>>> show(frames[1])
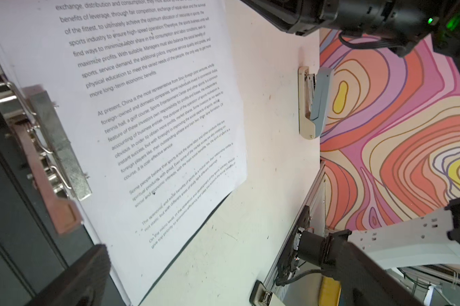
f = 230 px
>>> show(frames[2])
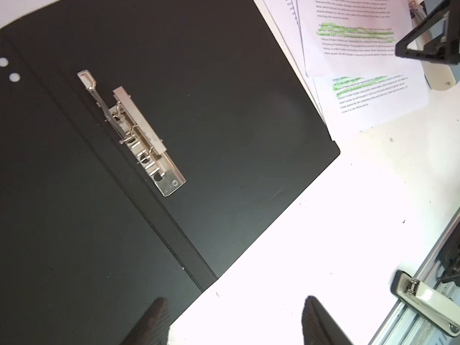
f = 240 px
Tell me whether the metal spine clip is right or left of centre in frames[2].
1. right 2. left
2
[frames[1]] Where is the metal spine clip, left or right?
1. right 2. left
2
